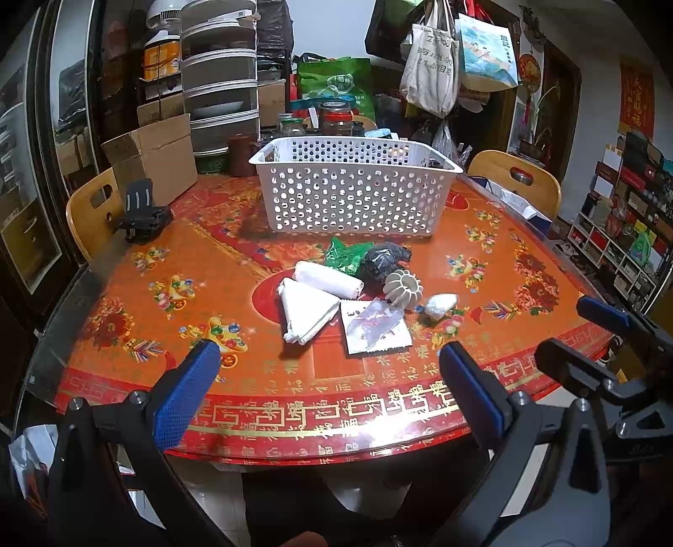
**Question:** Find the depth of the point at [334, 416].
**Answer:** The camera depth at the point at [334, 416] is 7.5 inches.

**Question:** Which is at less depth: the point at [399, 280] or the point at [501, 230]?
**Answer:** Of the point at [399, 280] and the point at [501, 230], the lower depth value goes to the point at [399, 280].

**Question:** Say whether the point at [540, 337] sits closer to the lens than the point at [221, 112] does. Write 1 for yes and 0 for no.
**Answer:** 1

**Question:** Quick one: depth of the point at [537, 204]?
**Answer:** The camera sees the point at [537, 204] at a depth of 28.0 inches.

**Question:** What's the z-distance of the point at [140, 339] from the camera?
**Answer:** Measured from the camera, the point at [140, 339] is 9.3 inches away.

